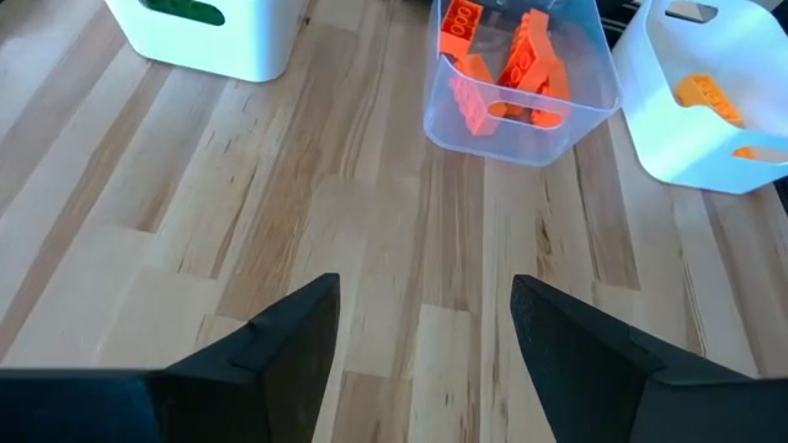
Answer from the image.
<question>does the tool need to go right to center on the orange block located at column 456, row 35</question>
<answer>Yes.</answer>
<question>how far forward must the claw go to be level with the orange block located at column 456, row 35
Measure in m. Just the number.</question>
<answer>0.314</answer>
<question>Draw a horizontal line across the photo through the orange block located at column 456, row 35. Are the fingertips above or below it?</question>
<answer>Below.</answer>
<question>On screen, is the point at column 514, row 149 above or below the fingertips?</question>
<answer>Above.</answer>
